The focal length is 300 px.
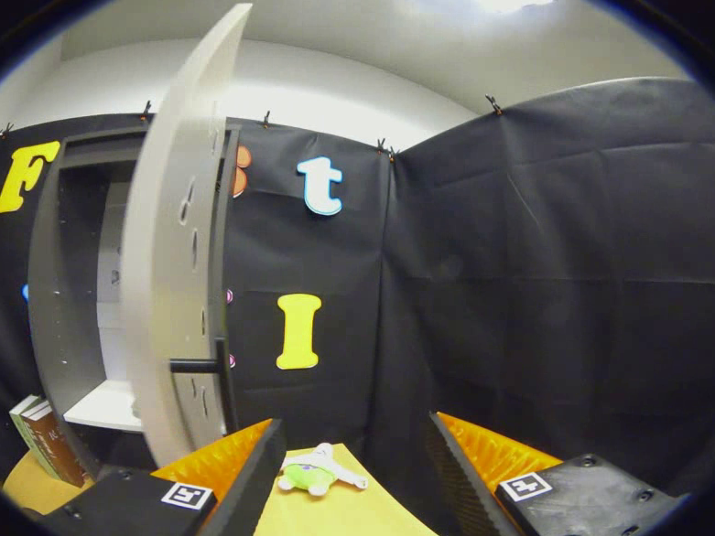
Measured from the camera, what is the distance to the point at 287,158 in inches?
46.60

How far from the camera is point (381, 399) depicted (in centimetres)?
122.2

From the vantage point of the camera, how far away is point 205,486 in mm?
66

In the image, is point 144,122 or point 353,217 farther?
point 353,217

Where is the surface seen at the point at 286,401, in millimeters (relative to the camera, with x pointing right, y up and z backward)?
(-294, -620, -1090)

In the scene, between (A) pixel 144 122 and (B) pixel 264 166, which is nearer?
(A) pixel 144 122

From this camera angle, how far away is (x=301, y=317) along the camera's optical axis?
3.809ft

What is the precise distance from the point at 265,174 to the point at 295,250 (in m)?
0.385

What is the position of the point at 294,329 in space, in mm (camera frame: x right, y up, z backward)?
(-250, -277, -1143)

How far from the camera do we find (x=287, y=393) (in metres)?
1.098

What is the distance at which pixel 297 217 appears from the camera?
1.185 m

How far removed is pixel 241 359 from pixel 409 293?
0.741 meters

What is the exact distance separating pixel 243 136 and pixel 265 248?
0.579 m

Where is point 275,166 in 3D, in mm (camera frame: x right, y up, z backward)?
(-338, 495, -1157)

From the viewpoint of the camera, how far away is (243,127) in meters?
1.109

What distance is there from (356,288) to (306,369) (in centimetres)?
44.5

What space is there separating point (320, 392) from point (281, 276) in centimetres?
58.8

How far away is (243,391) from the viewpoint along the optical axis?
1.011 metres

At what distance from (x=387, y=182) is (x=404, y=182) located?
0.097 m

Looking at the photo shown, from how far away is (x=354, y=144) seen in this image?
4.451 feet

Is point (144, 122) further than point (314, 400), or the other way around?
point (314, 400)
